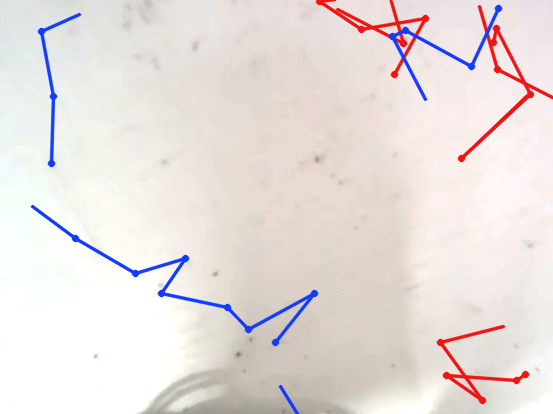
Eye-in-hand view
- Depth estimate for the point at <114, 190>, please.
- 7.0 centimeters.
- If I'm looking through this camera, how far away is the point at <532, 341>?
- 7.9 centimeters.
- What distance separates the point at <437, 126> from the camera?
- 6.6 centimeters.
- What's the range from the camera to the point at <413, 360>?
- 8.1 centimeters.
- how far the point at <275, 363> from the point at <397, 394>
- 3.1 centimeters.
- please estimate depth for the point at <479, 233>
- 7.2 centimeters.
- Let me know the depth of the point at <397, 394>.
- 8.4 centimeters.
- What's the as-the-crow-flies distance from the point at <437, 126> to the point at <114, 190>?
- 5.7 centimeters.
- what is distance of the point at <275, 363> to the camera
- 8.1 centimeters.
